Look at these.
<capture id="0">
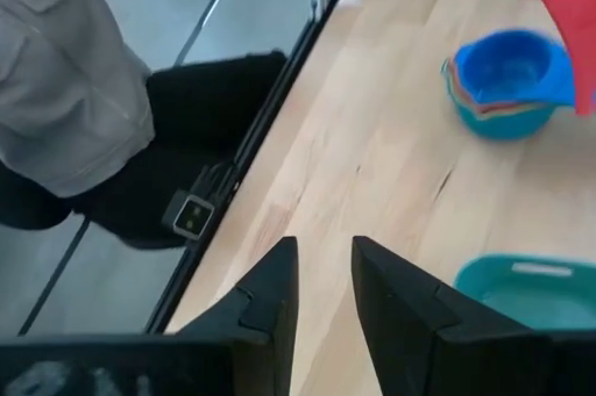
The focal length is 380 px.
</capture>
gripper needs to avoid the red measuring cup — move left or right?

left

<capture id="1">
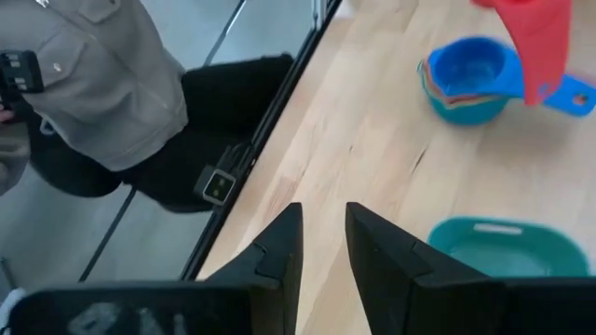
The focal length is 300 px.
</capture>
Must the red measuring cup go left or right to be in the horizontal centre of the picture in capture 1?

left

